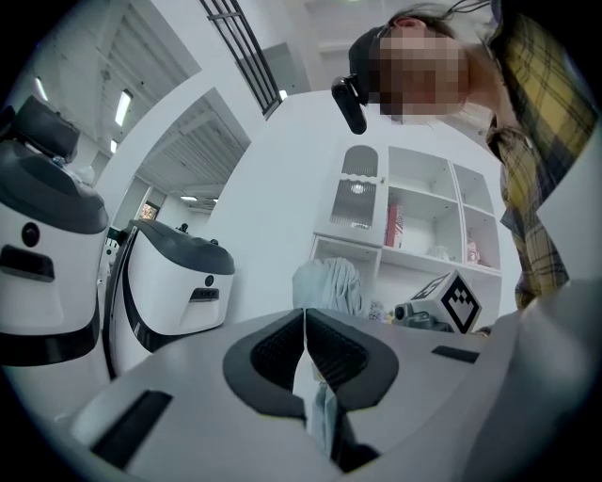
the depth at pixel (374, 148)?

Approximately 67 cm.

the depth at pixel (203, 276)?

Approximately 53 cm.

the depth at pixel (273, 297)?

Approximately 84 cm.

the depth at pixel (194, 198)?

Approximately 440 cm.

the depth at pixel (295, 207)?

Approximately 100 cm.

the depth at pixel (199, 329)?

Approximately 50 cm.

